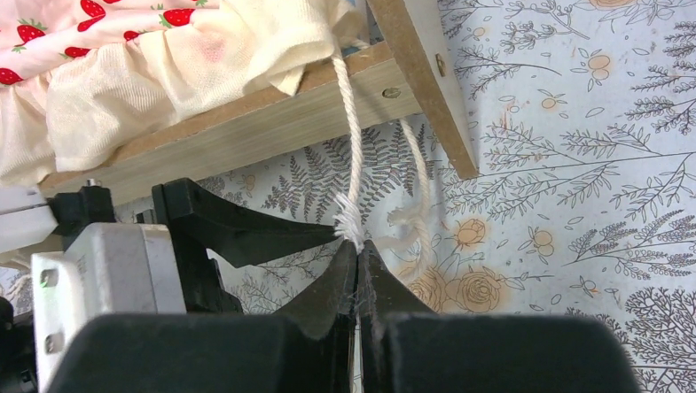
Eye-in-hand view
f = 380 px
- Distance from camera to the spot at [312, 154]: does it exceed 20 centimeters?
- yes
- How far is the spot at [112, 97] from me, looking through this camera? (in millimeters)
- around 221 millimeters
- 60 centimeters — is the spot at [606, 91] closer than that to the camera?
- yes
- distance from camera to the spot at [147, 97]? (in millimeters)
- around 225 millimeters
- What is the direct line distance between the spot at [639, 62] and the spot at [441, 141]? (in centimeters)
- around 15.2 centimeters
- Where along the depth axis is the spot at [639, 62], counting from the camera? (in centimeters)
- around 24.5 centimeters
